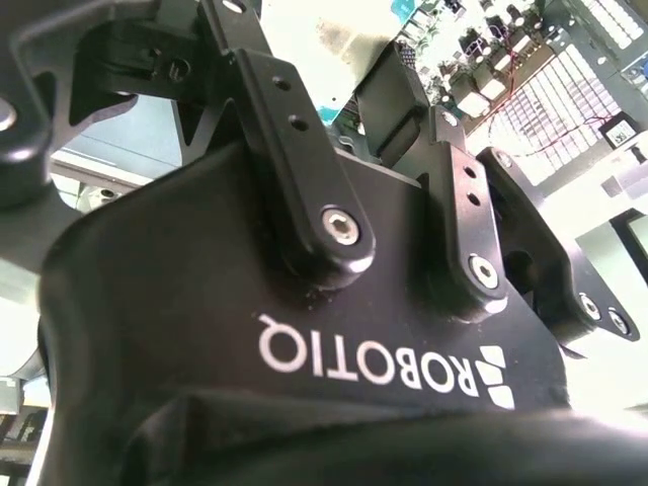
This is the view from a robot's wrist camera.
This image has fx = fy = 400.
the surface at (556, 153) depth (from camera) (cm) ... 29.4
